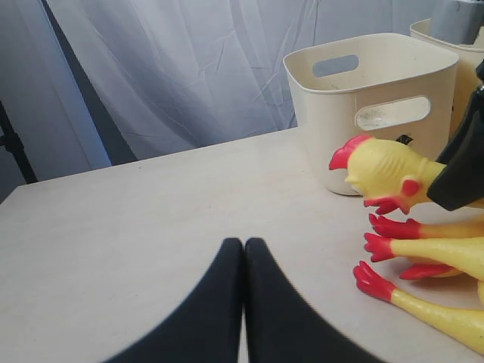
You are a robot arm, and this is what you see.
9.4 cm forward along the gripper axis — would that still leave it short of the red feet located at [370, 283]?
yes

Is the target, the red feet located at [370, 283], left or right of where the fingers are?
right

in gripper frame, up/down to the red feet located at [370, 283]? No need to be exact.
down 14 cm

